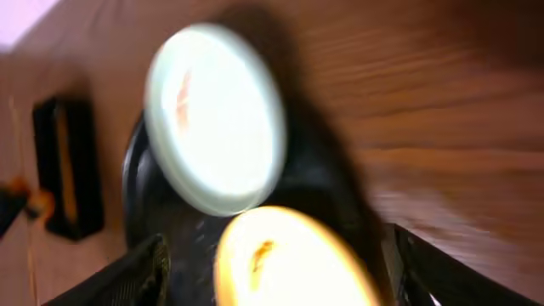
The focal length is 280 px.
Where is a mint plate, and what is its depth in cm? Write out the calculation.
Position in the image: (217, 120)
Endpoints: (176, 32), (252, 208)
Span in pixels = sqrt((252 - 176)^2 + (208 - 32)^2) = 192 px
Physical span: about 17.9 cm
Depth = focal length * physical span / span in pixels = 280 * 17.9 / 192 = 26.1 cm
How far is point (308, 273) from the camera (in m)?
0.247
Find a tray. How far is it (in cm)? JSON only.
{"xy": [314, 180], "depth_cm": 24.2}
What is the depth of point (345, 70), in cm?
22.1
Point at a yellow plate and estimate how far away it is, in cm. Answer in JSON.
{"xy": [289, 256], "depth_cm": 25.8}
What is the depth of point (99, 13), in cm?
44.7
